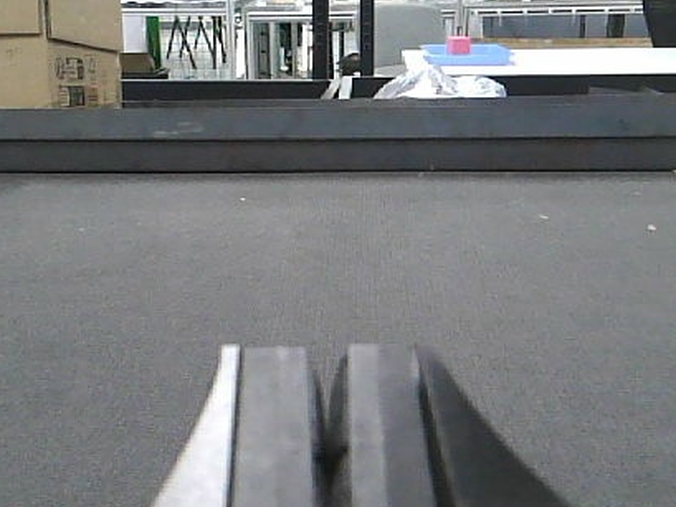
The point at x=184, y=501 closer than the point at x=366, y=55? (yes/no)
Yes
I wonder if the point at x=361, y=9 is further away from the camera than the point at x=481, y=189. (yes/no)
Yes
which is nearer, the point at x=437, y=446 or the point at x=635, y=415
point at x=437, y=446
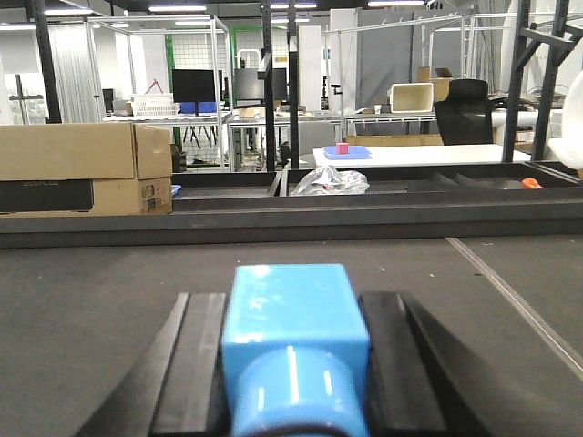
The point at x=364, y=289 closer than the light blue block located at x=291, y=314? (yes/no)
No
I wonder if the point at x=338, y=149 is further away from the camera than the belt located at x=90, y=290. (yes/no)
Yes
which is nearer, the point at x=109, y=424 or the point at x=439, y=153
point at x=109, y=424
